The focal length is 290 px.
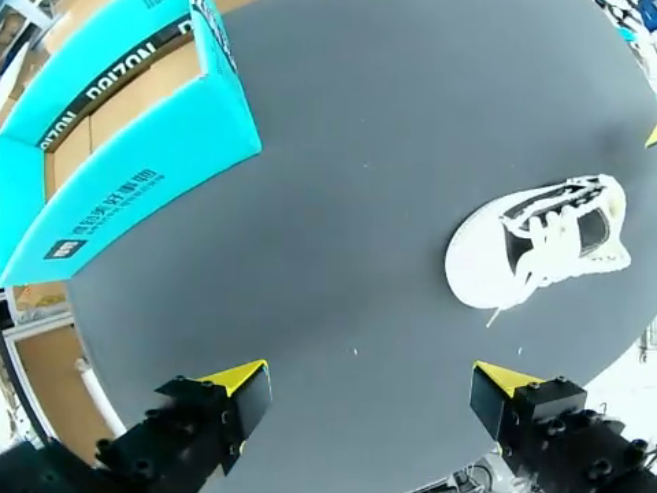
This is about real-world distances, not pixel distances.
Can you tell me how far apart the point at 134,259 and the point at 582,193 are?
0.485m

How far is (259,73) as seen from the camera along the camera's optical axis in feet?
0.934

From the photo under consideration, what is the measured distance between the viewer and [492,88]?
0.269 metres

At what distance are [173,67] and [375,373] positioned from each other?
445mm

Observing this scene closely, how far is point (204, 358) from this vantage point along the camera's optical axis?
0.285m

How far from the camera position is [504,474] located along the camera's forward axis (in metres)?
0.707

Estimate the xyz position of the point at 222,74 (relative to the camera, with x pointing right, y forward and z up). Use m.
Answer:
(-0.080, 0.172, 0.123)

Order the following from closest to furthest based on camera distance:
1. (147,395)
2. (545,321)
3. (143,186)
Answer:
(143,186) < (545,321) < (147,395)

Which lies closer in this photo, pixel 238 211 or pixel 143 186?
pixel 143 186

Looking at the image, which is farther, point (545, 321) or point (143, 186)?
point (545, 321)

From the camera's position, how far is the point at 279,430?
280 millimetres

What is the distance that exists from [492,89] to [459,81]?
0.044m

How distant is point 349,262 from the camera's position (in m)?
0.276

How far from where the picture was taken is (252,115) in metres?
0.284

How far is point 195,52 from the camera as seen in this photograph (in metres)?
0.284

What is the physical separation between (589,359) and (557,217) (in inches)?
10.17

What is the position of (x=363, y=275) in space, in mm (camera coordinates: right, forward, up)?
(33, 276, -28)

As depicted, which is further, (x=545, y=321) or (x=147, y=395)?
(x=147, y=395)

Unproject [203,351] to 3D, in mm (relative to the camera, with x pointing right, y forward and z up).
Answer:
(-142, 285, -112)

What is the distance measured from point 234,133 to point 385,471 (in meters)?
0.402

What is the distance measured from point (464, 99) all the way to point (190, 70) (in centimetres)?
33.1

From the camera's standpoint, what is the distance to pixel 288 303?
0.917ft

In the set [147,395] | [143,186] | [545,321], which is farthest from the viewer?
[147,395]
